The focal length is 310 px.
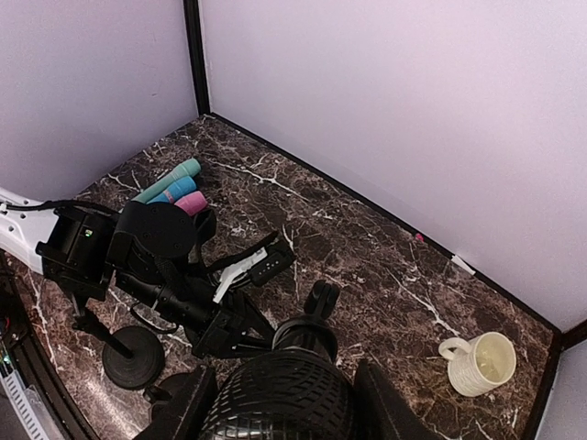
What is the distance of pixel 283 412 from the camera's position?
0.06m

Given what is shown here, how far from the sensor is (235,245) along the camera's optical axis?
61.4 cm

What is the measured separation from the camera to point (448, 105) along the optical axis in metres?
0.46

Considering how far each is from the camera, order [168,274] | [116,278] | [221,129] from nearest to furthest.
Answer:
[168,274] → [116,278] → [221,129]

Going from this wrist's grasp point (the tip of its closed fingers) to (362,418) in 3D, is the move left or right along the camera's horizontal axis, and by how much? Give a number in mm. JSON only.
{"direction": "right", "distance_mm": 18}

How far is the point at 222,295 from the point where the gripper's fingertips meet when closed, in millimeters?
230

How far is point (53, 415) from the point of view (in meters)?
0.36

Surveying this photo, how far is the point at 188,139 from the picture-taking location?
0.82 metres

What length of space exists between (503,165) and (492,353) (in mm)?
324

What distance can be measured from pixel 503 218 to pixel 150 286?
1.926ft

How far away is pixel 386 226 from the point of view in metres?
0.66

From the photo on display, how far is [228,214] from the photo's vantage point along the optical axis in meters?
0.66

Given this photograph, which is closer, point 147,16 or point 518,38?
point 518,38

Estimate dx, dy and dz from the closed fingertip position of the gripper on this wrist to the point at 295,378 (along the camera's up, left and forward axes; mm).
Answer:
(11, -2, -19)

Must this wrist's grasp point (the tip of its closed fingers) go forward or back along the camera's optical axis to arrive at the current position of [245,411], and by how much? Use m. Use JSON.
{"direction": "back", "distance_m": 0.030}

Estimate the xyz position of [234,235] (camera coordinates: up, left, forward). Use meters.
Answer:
(-0.029, 0.102, 0.630)

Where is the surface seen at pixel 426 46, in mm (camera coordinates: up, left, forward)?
(280, -226, 418)

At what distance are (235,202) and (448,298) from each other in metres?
0.49

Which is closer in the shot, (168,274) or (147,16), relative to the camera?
(168,274)

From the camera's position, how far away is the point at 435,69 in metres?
0.43

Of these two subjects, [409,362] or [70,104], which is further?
[70,104]

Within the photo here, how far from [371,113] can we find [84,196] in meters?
0.70

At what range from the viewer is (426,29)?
399mm

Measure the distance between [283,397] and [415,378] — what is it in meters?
0.50

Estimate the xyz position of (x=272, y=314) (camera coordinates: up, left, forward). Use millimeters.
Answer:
(-162, 21, 527)

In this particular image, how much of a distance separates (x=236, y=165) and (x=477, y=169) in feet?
1.77

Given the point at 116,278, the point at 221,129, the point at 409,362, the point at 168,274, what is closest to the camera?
the point at 168,274
